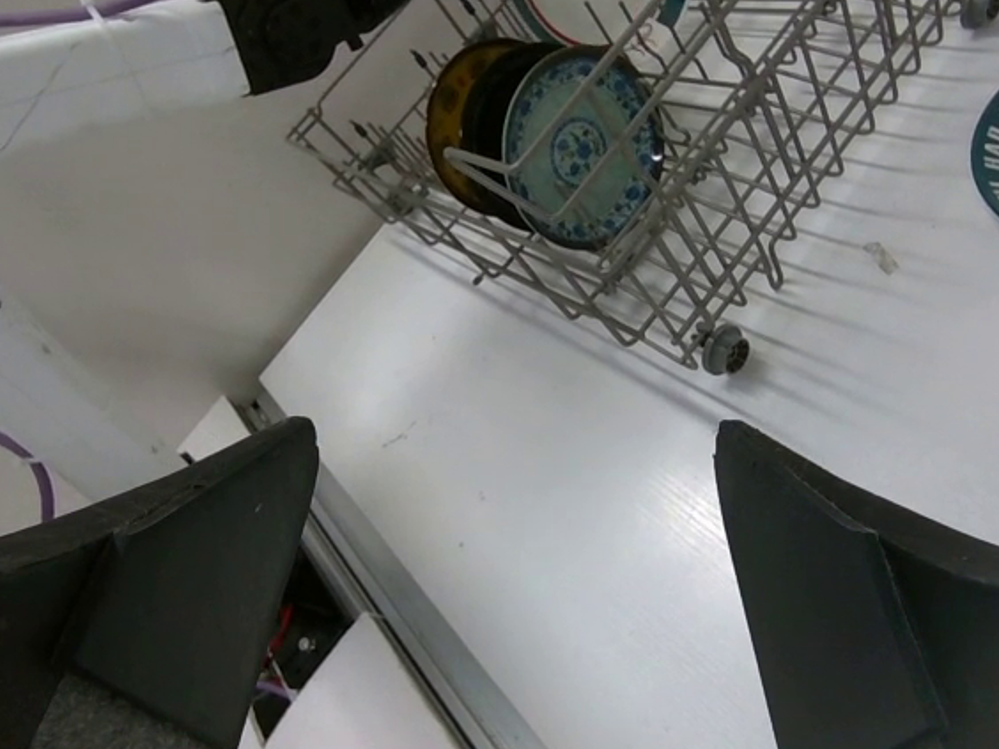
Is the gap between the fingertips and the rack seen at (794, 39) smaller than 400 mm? yes
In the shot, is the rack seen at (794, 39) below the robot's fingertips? no
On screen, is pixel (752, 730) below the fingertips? yes
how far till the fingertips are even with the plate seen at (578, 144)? 378 mm
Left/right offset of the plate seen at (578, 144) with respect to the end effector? 33 mm right
